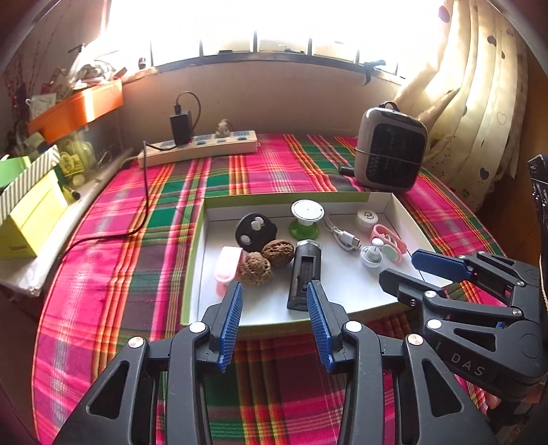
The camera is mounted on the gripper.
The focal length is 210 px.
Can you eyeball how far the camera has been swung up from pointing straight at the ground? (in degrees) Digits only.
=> 48
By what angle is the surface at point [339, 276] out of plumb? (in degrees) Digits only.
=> 89
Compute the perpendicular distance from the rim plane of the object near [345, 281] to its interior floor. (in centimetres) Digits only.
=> 3
